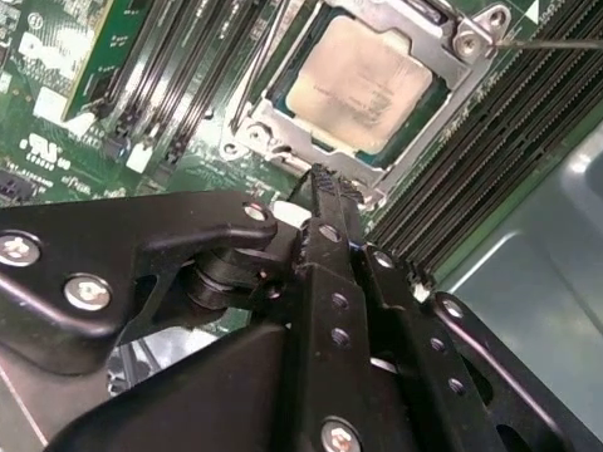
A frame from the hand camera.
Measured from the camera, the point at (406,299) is 11 cm away.
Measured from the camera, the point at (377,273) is 12 cm away.
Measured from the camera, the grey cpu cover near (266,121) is 19 cm away.
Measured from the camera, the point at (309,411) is 6 cm away.
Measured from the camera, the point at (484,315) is 21 cm away.
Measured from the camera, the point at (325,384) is 7 cm away.
